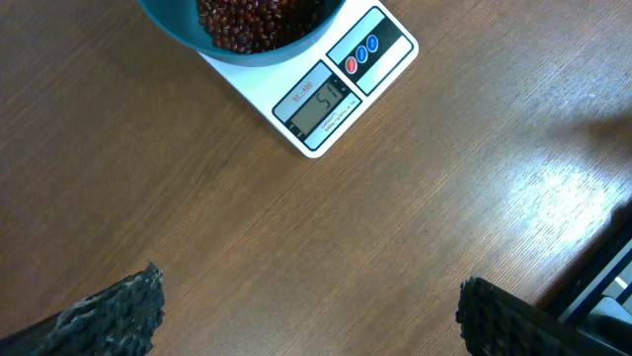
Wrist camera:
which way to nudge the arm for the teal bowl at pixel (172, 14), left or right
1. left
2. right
1
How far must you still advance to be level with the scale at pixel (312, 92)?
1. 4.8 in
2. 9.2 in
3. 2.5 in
2
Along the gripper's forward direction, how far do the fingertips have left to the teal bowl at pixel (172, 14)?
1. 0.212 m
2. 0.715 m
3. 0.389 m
1
